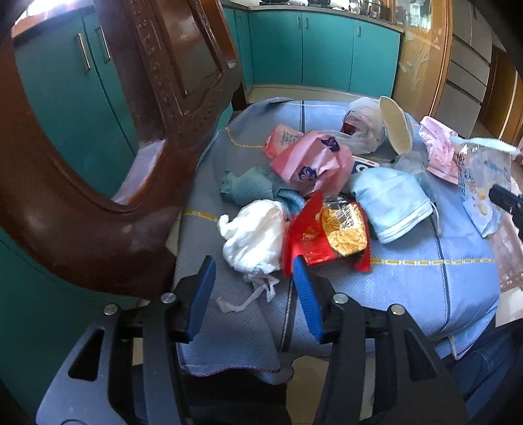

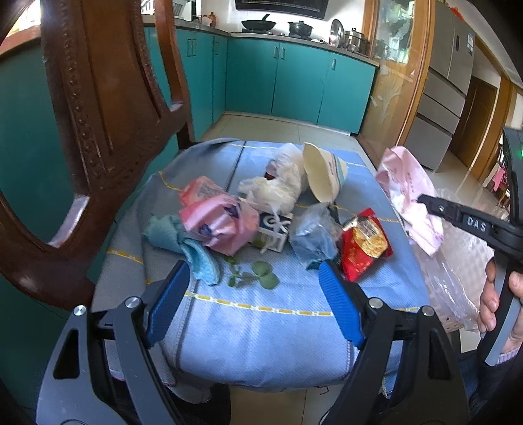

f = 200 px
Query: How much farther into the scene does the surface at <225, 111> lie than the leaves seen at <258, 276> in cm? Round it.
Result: 146
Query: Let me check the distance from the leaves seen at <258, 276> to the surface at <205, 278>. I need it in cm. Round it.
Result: 6
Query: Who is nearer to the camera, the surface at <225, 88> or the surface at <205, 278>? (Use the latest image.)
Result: surface at <205, 278>
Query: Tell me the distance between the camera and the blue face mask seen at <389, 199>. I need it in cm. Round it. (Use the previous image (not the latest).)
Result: 14
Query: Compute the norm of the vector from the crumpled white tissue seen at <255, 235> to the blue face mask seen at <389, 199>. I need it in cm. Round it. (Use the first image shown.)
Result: 12
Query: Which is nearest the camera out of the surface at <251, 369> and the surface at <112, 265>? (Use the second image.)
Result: surface at <251, 369>
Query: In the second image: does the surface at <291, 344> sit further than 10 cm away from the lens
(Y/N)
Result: Y
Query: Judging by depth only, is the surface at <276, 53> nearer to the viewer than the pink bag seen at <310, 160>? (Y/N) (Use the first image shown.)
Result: N
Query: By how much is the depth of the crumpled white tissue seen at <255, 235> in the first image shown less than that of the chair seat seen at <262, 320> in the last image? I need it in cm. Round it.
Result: 4
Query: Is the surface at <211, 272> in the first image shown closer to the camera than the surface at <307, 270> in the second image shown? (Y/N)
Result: Y
